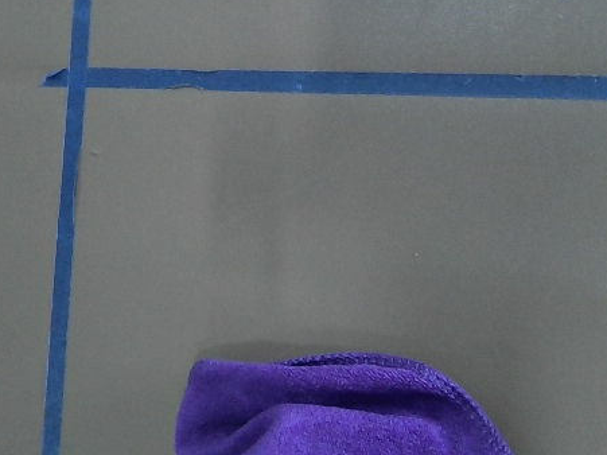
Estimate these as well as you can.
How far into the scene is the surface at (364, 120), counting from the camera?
28.2 cm.
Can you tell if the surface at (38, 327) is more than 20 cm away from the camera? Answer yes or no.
Yes
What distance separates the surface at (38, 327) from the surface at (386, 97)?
20.6 cm or so.
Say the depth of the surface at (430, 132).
Around 27.5 cm.
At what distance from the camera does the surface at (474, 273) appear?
That's 27.1 cm.
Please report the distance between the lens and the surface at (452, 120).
Its depth is about 27.3 cm.
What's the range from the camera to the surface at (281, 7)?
Estimated at 29.1 cm.
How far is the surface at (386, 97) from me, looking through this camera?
It's about 28.0 cm away.
